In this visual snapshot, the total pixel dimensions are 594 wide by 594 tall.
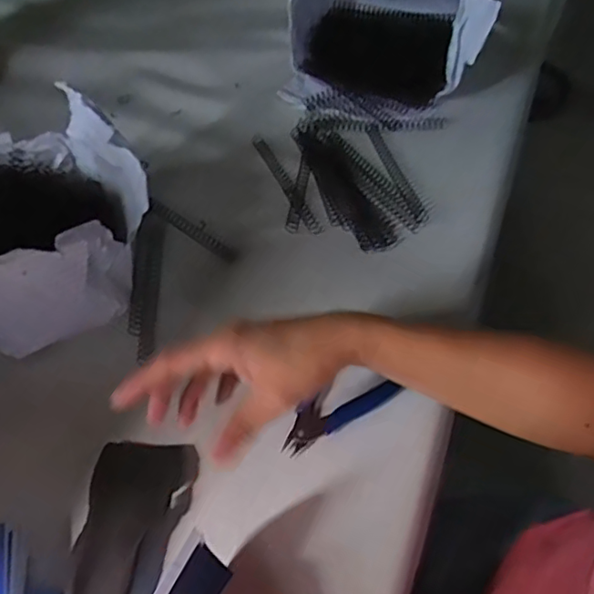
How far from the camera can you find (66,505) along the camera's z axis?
0.434 meters

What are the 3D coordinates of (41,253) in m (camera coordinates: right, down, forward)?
(-0.191, -0.032, 0.447)

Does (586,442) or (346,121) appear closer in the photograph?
(586,442)

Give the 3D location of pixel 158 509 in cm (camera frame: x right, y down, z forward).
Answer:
(-9.5, 14.5, 40.6)

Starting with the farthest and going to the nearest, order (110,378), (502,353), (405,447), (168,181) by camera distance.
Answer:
(168,181) → (110,378) → (405,447) → (502,353)

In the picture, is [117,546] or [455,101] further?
[455,101]

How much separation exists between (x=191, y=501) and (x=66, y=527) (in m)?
0.089

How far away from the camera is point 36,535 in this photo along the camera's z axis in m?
0.419

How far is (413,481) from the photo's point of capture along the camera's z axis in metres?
0.403

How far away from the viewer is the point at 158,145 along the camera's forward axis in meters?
0.679

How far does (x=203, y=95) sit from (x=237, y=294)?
32.1 centimetres

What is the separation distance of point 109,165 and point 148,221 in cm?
6.7

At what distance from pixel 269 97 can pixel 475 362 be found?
0.450 m

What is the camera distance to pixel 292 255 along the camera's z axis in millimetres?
553

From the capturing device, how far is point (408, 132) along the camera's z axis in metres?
0.643

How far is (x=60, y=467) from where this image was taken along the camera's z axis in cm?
45.9

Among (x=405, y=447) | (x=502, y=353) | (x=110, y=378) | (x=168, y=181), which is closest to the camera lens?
(x=502, y=353)

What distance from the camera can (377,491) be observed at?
0.407 meters

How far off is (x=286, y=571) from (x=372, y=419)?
0.117m

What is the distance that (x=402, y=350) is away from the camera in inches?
14.62

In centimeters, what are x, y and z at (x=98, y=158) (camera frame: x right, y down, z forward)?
(-18.4, -12.9, 55.6)

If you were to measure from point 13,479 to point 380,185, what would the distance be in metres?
0.417
